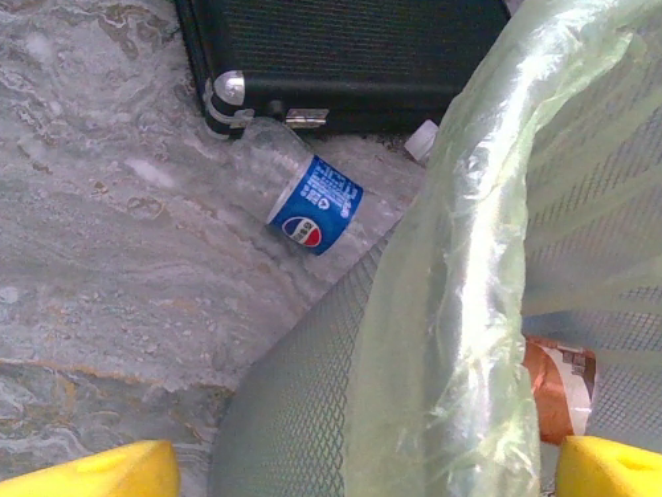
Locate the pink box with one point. Not in the image
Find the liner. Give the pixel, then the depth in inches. (457, 325), 2.5 in
